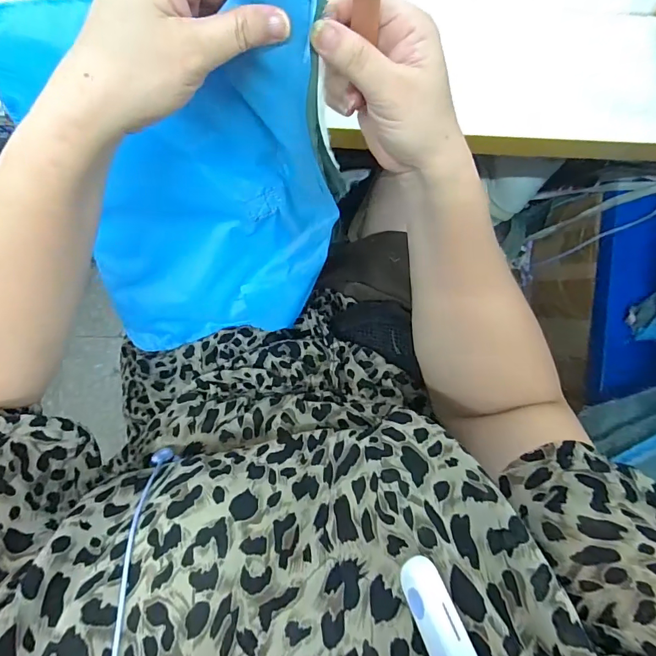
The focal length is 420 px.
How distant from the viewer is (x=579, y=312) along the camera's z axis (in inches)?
23.73

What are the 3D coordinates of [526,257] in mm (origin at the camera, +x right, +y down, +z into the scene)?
(315, -121, 686)

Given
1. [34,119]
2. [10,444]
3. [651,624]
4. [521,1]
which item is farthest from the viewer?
[521,1]

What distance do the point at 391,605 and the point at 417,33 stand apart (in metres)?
0.280

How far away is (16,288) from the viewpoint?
0.727ft

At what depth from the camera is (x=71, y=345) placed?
1.001 metres

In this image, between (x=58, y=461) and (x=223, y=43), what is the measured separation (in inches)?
10.68

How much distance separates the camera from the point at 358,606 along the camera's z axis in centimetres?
21.1

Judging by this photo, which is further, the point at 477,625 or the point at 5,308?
the point at 5,308

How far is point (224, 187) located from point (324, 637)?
28.9 cm

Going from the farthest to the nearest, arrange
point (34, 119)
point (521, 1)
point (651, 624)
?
point (521, 1) > point (651, 624) > point (34, 119)

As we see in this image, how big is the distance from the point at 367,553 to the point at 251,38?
0.845 feet

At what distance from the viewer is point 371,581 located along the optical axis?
0.217 metres

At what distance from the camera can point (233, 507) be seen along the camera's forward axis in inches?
8.91

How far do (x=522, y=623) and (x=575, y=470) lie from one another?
103mm

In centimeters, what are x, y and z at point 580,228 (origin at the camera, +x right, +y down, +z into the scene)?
(35.5, -14.8, 60.6)

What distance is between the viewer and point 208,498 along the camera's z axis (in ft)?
0.746

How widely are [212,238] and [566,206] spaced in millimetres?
534

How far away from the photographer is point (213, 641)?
18.7 centimetres

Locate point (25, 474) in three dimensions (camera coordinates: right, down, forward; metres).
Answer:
(-0.180, 0.083, 0.255)

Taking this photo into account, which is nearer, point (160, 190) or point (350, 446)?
point (350, 446)

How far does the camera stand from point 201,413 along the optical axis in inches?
12.94
